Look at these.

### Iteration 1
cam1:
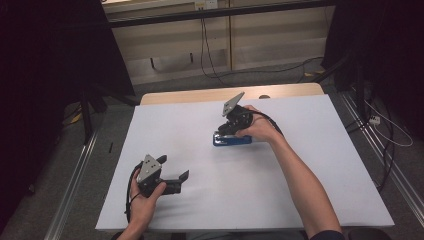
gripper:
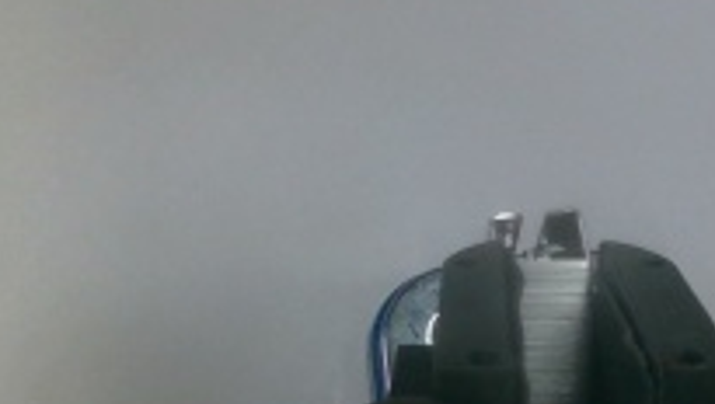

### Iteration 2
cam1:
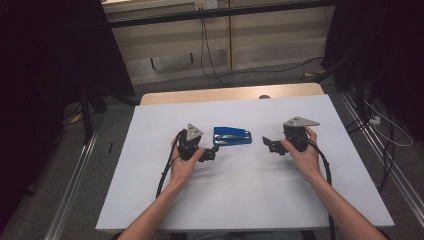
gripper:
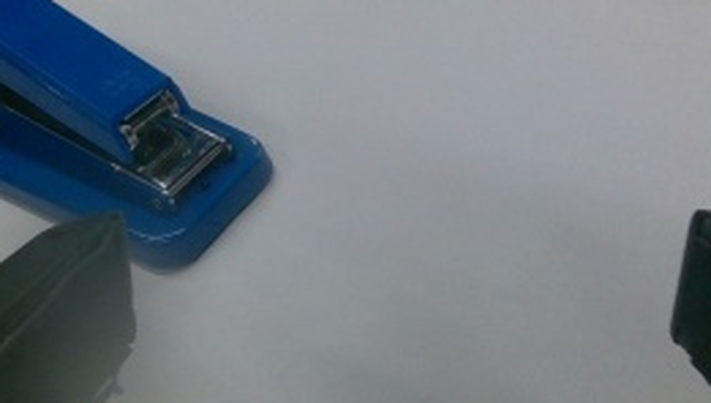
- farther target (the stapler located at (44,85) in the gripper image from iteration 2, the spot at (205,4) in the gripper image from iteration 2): the spot at (205,4) in the gripper image from iteration 2
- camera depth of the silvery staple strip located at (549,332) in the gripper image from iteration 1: 4 inches
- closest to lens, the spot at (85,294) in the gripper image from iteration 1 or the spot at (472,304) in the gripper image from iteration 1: the spot at (472,304) in the gripper image from iteration 1
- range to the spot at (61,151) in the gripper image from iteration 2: 7 inches
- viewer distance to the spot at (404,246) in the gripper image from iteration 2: 6 inches
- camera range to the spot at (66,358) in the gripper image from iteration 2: 3 inches
